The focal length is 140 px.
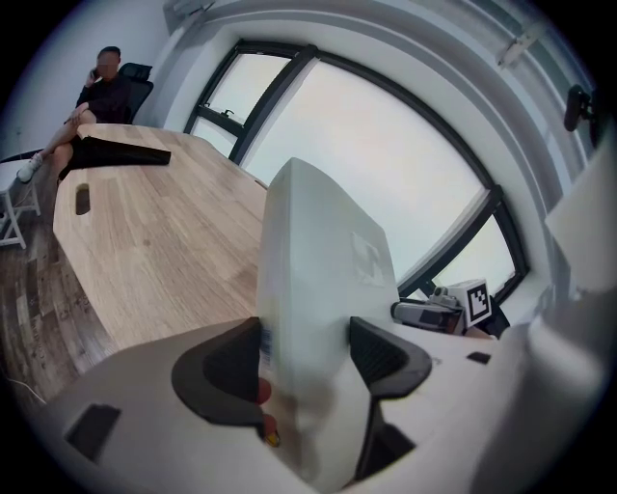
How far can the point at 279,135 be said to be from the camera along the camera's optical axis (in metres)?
0.952

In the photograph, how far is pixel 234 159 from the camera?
1.008m

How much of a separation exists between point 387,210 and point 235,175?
921 millimetres

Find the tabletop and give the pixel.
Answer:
(155, 241)

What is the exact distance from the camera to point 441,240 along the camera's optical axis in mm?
827

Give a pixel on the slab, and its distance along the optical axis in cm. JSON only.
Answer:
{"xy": [323, 281], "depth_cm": 9.6}

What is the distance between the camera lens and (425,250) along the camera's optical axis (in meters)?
0.883

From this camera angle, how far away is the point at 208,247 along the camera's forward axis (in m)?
0.244

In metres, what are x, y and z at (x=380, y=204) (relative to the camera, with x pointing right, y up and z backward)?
(0.485, 0.286, -0.898)

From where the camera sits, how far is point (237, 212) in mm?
387

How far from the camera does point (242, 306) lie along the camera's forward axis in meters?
0.206

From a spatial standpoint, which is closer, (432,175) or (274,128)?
(432,175)

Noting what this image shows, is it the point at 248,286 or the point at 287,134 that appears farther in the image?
the point at 287,134

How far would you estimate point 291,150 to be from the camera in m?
0.962

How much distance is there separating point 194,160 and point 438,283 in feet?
5.498

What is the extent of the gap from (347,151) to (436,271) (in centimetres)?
103.2

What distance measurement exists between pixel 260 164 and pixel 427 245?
1415 millimetres

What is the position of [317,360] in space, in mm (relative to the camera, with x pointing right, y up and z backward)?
(6, -69, -75)

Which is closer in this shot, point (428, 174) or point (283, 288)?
point (283, 288)
